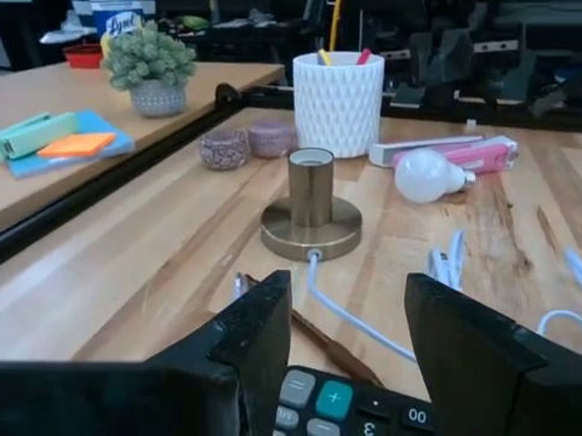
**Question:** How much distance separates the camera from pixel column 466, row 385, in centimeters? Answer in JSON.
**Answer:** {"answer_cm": 7.1}

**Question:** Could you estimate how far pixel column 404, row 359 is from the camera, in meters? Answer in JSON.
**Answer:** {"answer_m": 0.250}

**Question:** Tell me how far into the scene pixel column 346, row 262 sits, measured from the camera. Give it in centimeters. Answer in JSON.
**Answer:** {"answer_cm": 34.0}

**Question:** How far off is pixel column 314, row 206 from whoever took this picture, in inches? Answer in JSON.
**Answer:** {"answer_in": 13.7}

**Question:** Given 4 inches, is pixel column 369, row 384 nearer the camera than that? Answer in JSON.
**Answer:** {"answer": false}

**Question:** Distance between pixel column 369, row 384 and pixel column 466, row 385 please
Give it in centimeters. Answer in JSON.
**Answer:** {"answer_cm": 16.2}

